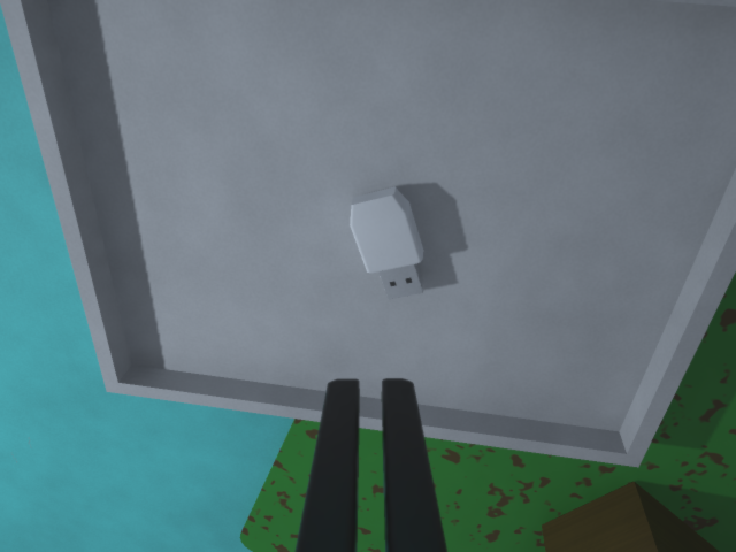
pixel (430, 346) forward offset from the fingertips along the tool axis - 3.1 inches
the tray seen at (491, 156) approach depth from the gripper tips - 2.9 inches
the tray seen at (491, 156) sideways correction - right by 1.4 inches
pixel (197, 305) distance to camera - 7.7 inches
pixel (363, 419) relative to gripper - left by 0.1 inches / down by 3.1 inches / forward by 2.8 inches
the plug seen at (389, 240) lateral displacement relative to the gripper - right by 0.2 inches
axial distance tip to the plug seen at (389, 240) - 2.8 inches
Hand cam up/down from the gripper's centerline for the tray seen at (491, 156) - up
